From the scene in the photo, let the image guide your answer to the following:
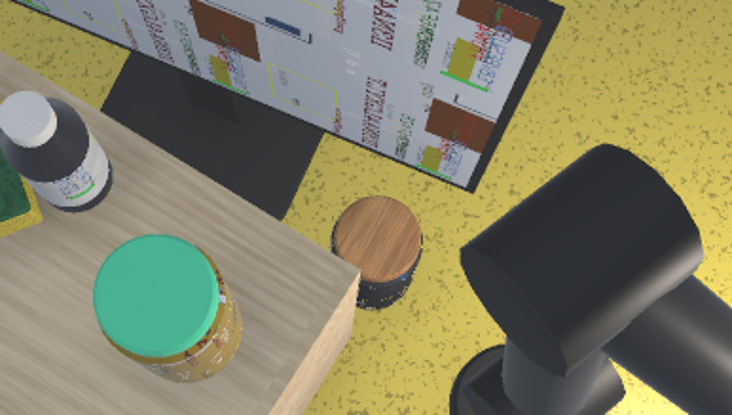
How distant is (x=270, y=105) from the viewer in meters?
0.877

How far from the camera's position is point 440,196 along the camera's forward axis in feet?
3.274

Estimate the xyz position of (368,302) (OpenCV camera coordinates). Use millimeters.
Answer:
(3, 90, 916)

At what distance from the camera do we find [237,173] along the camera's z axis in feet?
3.236

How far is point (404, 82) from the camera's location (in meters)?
0.712

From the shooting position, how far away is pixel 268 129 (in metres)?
1.000

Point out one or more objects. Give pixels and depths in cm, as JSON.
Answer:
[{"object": "jar", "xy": [167, 307], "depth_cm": 51.8}, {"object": "bottle", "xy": [54, 150], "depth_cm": 57.7}]

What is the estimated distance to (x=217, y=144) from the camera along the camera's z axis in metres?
0.994

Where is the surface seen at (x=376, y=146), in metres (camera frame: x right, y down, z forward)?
(0.009, -0.053, 0.862)

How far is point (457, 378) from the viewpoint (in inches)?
36.06

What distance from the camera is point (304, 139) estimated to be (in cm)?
99.9
